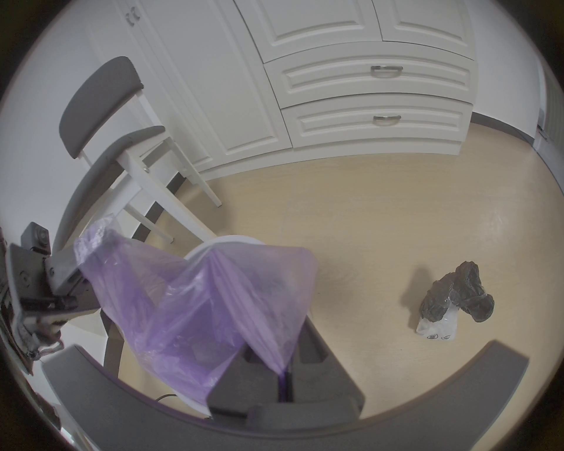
The distance between the lens and pixel (211,143) is 27 in.
As the crow flies, pixel (168,225) to pixel (411,293) is 45 in.
The vector from pixel (313,154) to pixel (364,299) has a length of 24 in.
When pixel (411,293) and pixel (175,136) are compared by camera distance, the farther is pixel (175,136).
Pixel (411,135) lies at roughly 17 in from the camera.
